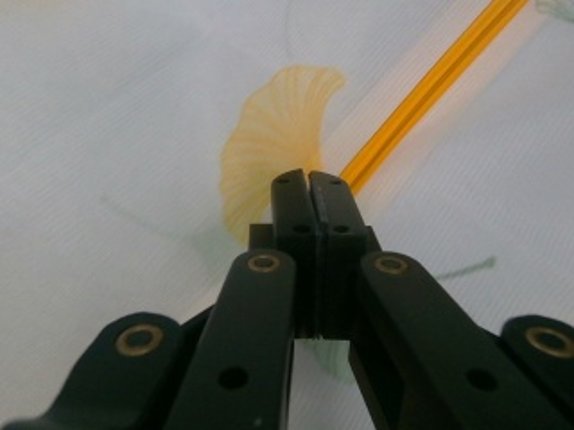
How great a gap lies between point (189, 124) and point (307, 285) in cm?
6.8

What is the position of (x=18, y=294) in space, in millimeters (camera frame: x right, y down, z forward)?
(-74, 22, 105)

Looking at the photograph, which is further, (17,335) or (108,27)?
(108,27)

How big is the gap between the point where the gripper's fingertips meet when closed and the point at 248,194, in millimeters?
18

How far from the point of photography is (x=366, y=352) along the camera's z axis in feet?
0.246

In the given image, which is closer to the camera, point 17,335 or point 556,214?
point 17,335

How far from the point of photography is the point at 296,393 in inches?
3.83

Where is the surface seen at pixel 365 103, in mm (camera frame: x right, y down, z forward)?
(26, -38, 131)

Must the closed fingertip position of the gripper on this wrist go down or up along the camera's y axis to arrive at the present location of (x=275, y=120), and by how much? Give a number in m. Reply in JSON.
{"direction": "up", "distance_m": 0.026}

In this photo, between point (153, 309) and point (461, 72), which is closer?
point (153, 309)

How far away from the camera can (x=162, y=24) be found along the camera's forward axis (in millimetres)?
131

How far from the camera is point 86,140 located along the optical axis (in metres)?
0.118

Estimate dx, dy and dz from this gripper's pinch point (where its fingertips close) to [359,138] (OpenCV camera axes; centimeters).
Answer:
(2.1, -2.0, 2.0)

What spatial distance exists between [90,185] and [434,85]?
0.117m

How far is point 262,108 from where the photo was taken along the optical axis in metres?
0.127

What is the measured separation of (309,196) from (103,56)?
87 millimetres

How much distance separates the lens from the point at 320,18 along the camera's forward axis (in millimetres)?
135

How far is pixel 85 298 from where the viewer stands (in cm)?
10.6

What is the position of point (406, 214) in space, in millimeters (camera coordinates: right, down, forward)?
(37, 0, 121)

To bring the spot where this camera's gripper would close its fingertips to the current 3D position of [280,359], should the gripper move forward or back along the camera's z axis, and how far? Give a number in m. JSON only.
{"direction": "back", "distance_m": 0.056}

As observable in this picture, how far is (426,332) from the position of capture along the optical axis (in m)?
0.056

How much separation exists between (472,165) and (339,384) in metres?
0.081

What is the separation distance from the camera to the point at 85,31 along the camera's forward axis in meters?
0.128

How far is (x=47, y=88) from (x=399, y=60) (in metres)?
0.117
